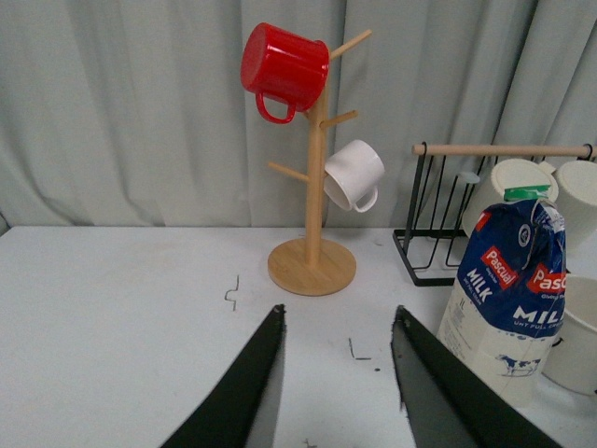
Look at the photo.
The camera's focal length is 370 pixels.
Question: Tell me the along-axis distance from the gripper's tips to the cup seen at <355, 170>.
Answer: 363 millimetres

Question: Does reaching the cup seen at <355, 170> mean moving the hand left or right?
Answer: Right

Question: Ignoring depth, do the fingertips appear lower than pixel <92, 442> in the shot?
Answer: No

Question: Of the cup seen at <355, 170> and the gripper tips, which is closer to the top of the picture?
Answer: The cup seen at <355, 170>

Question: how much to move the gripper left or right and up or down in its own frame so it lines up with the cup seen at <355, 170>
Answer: Right: 63 millimetres; down: 99 millimetres

